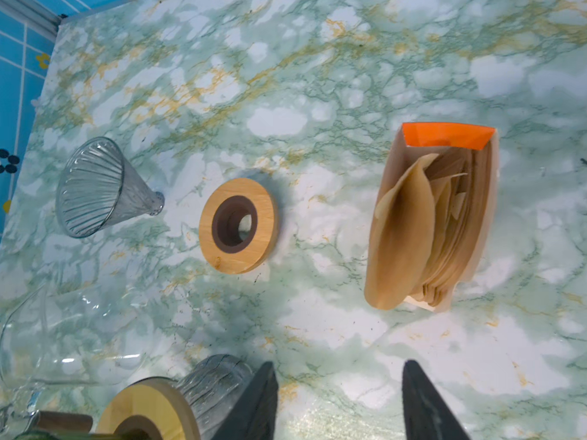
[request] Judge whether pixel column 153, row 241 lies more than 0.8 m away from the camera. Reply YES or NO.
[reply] NO
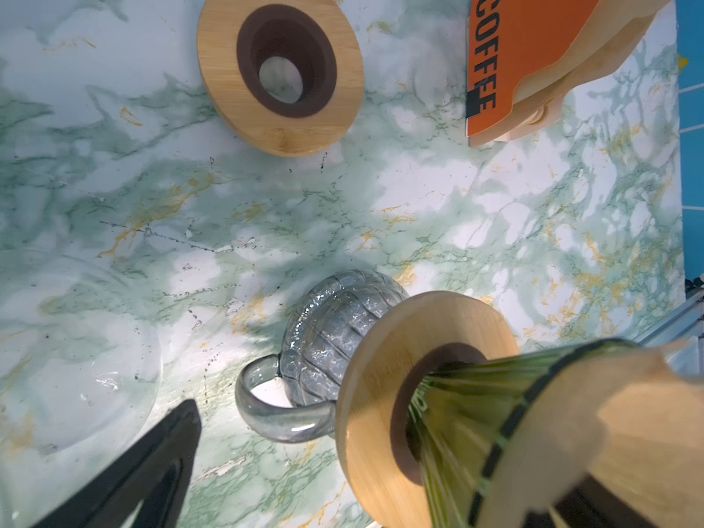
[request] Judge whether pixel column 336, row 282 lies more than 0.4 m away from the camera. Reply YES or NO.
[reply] NO
